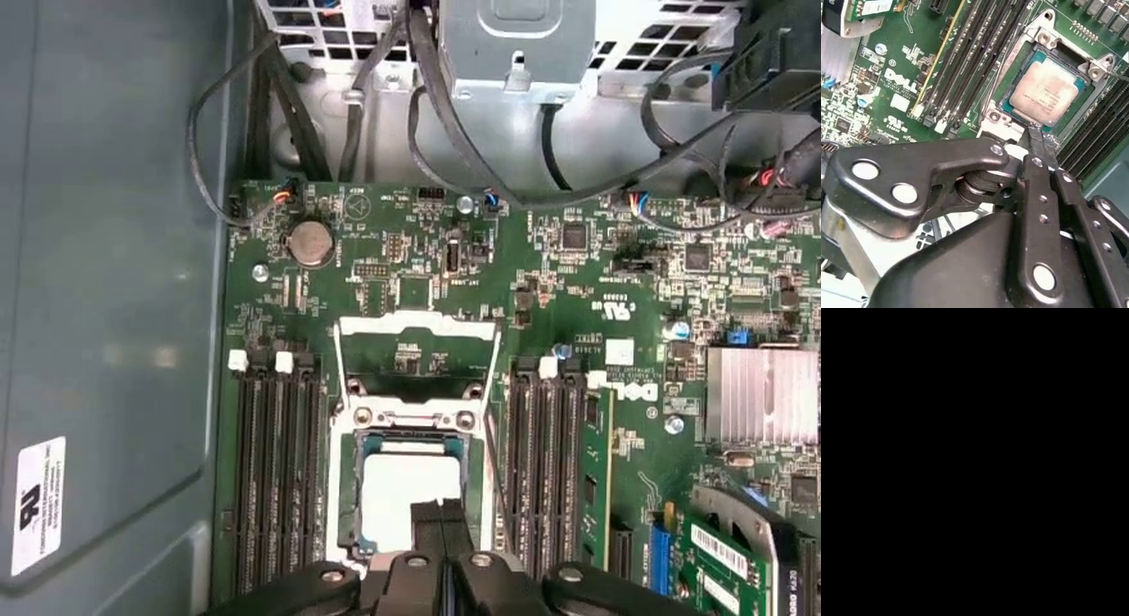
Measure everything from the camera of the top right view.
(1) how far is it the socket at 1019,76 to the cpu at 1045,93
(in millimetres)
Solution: Around 24 mm, point to point.
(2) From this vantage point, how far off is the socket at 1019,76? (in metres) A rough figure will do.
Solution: Close to 0.21 m.
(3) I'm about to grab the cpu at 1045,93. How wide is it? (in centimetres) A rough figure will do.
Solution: roughly 4 cm
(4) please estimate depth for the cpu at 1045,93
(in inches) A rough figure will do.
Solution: Its depth is about 8 in.
